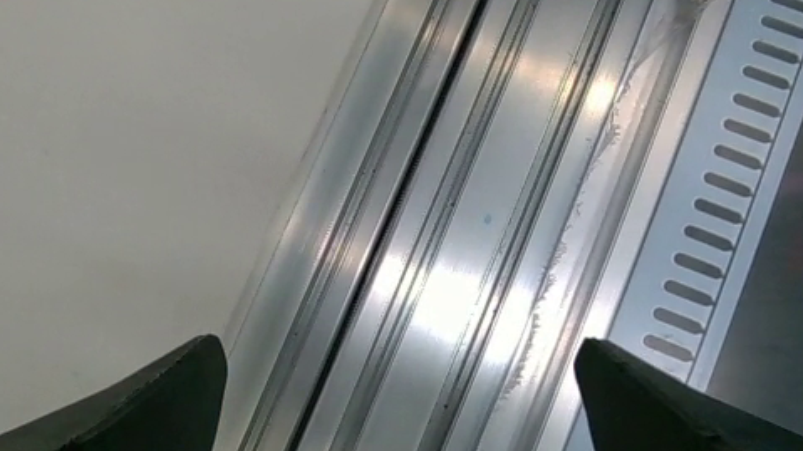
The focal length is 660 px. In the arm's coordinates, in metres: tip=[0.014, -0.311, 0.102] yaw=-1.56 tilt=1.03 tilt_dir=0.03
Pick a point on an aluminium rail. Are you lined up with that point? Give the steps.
Aluminium rail: at (497, 270)
Going straight down, the gripper lands at: (416, 370)
Error right in the picture: about 0.029 m
Error up in the picture: about 0.037 m
Picture right, in the arm's axes = (cos(yaw), sin(yaw)) = (cos(-1.56), sin(-1.56)) = (0.011, -1.000)
Picture up, in the arm's axes = (-sin(yaw), cos(yaw)) = (1.000, 0.011)
Move = error right * picture right + error up * picture up = 0.029 * (0.011, -1.000) + 0.037 * (1.000, 0.011) = (0.037, -0.029) m
New position = tip + move = (0.014, -0.311) + (0.037, -0.029) = (0.051, -0.340) m
Length of the move = sqrt(0.037^2 + (-0.029)^2) = 0.047 m
Lined up (within 0.02 m)? 0.047 >= 0.02, so no
